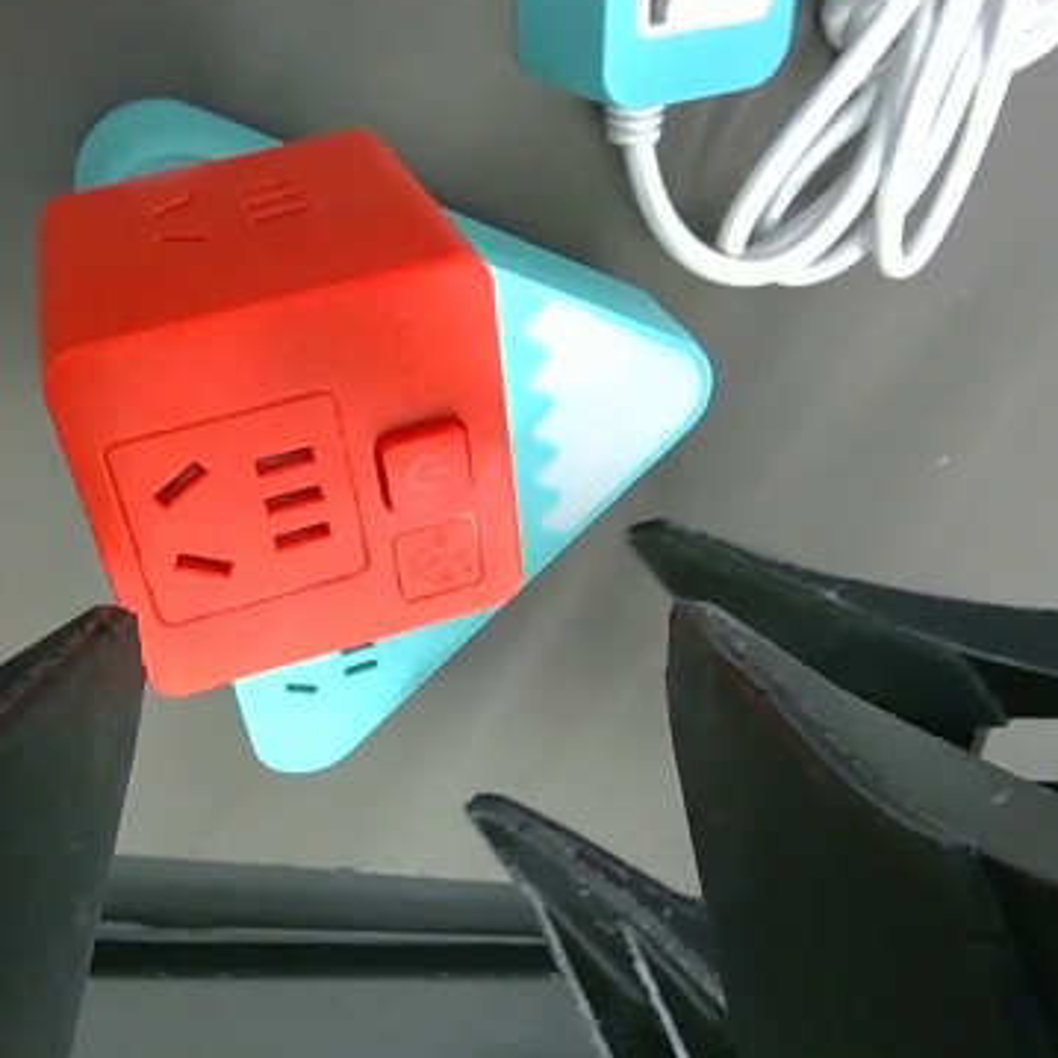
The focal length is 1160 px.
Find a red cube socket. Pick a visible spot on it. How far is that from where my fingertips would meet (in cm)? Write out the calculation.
Where the fingertips would meet: at (399, 627), depth ~ 14.9 cm
Red cube socket: at (275, 402), depth ~ 15.1 cm
Forward = object depth - fingertip depth = 15.1 - 14.9 = 0.2 cm
Right of the fingertips ~ -1.6 cm
Down from the fingertips ~ -2.9 cm
Distance = sqrt(forward**2 + right**2 + down**2) = sqrt(0.2**2 + (-1.6)**2 + (-2.9)**2) = 3.3 cm
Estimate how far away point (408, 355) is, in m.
0.152
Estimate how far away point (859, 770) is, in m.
0.089
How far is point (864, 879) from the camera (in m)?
0.084
